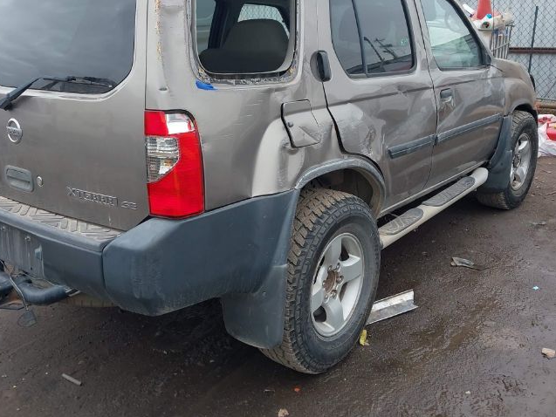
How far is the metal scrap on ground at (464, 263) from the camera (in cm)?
400.0
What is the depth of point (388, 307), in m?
3.355
